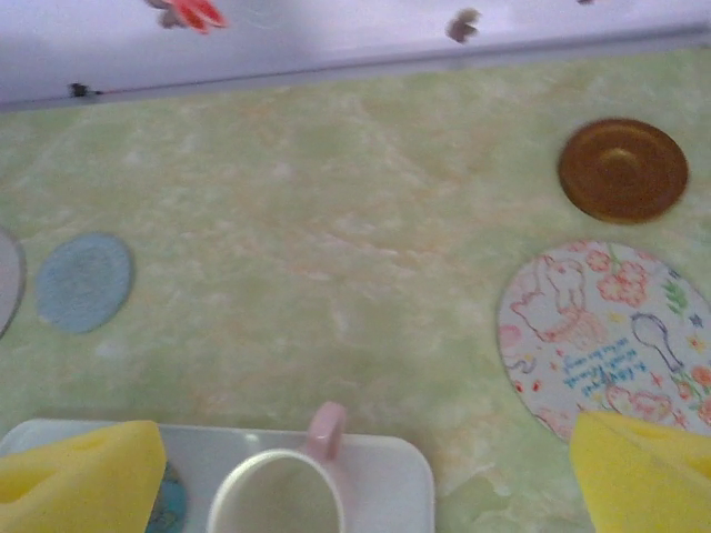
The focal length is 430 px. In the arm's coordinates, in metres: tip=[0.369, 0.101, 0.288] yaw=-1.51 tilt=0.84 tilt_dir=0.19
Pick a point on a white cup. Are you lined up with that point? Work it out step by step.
White cup: pixel (279, 499)
Spot straight below the gripper: (419, 444)
Gap right in the picture ≈ -0.100 m
Gap up in the picture ≈ -0.035 m
Picture right, in the arm's axes = (cos(yaw), sin(yaw)) = (cos(-1.51), sin(-1.51)) = (0.061, -0.998)
Picture up, in the arm's axes = (-sin(yaw), cos(yaw)) = (0.998, 0.061)
Move = gap right · picture right + gap up · picture up = -0.100 · (0.061, -0.998) + (-0.035) · (0.998, 0.061) = (-0.041, 0.098) m
Target = tip + move = (0.369, 0.101) + (-0.041, 0.098) = (0.328, 0.199) m
Distance to move = √((-0.041)² + 0.098²) = 0.106 m
Lined up (within 0.02 m)? 0.106 ≥ 0.02, so no
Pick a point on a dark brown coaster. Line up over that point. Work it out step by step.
Dark brown coaster: pixel (622, 169)
Spot straight below the gripper: (419, 444)
Gap right in the picture ≈ 0.204 m
Gap up in the picture ≈ 0.231 m
Picture right, in the arm's axes = (cos(yaw), sin(yaw)) = (cos(-1.51), sin(-1.51)) = (0.061, -0.998)
Picture up, in the arm's axes = (-sin(yaw), cos(yaw)) = (0.998, 0.061)
Move = gap right · picture right + gap up · picture up = 0.204 · (0.061, -0.998) + 0.231 · (0.998, 0.061) = (0.243, -0.190) m
Target = tip + move = (0.369, 0.101) + (0.243, -0.190) = (0.612, -0.089) m
Distance to move = √(0.243² + (-0.190)²) = 0.308 m
Lined up to begin with (within 0.02 m)? 0.308 ≥ 0.02, so no
